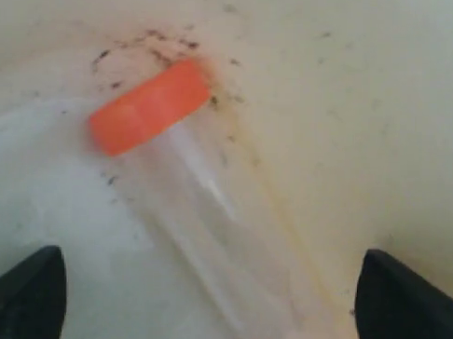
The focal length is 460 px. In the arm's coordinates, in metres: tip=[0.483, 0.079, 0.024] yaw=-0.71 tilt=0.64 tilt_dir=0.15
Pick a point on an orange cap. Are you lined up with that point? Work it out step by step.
Orange cap: at (144, 112)
Spot straight below the gripper: (184, 269)
Error right in the image ≈ -0.021 m
Error up in the image ≈ 0.043 m
Image right, in the arm's axes = (cos(yaw), sin(yaw)) = (cos(-0.71), sin(-0.71)) = (0.758, -0.652)
Image up, in the arm's axes = (-sin(yaw), cos(yaw)) = (0.652, 0.758)
Move = error right × image right + error up × image up = -0.021 × (0.758, -0.652) + 0.043 × (0.652, 0.758) = (0.012, 0.046) m
New position = tip + move = (0.483, 0.079) + (0.012, 0.046) = (0.495, 0.125) m
Distance to move = √(0.012² + 0.046²) = 0.048 m
Lined up (within 0.02 m)? 0.048 ≥ 0.02, so no
